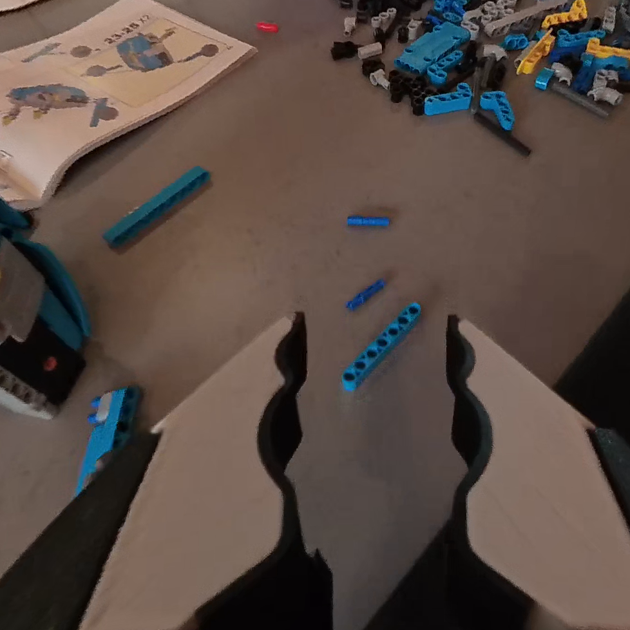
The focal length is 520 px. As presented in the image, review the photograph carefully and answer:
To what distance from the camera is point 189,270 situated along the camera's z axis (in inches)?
11.77

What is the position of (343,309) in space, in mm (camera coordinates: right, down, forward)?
(16, -1, 271)

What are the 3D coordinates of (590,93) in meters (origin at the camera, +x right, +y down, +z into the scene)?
(0.179, -0.140, 0.331)

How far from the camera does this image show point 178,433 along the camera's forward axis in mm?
95

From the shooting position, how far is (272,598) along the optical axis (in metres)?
0.067

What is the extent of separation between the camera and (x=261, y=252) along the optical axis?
0.983ft

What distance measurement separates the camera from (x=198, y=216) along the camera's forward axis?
1.055 ft

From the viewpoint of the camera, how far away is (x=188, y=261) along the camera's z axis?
0.995 feet

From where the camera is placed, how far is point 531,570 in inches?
2.46

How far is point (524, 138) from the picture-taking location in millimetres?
324

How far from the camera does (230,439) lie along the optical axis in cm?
9.1

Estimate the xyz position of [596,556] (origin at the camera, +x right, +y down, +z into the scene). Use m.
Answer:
(0.038, 0.033, 0.063)
